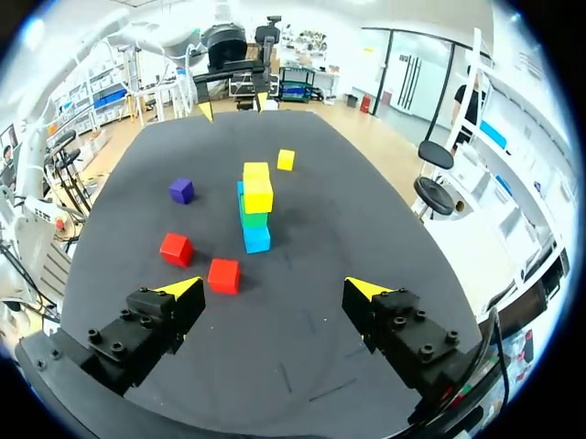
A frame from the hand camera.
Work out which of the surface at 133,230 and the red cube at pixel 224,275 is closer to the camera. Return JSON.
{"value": "red cube at pixel 224,275"}
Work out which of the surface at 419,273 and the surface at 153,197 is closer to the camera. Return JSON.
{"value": "surface at 419,273"}
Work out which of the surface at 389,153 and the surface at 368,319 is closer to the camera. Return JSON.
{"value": "surface at 368,319"}
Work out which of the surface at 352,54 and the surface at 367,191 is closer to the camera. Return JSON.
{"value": "surface at 367,191"}
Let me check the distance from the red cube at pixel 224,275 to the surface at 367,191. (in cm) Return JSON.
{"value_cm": 32.0}
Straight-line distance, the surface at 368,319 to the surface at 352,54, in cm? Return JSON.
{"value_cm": 514.1}
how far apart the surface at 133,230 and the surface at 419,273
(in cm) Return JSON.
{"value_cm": 47.1}
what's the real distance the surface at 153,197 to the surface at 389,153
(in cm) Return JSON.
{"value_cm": 285.4}
